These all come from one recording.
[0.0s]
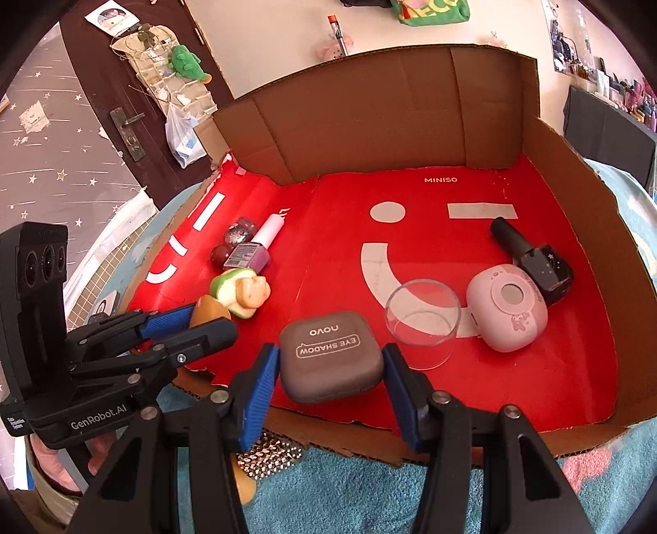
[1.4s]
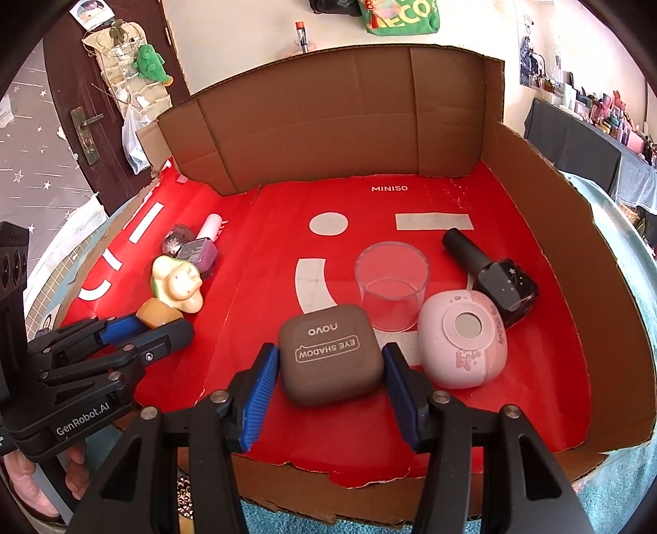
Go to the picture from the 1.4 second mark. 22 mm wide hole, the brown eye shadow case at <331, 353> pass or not No.
